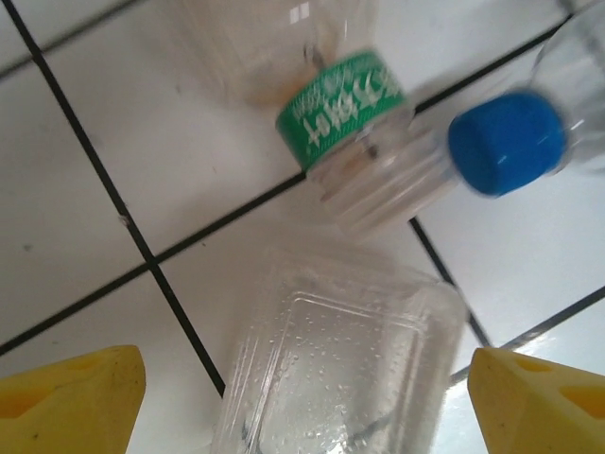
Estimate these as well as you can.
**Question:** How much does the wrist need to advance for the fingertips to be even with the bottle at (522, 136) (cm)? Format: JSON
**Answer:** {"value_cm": 3.9}

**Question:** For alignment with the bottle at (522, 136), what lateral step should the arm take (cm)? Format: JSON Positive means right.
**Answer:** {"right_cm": 6.2}

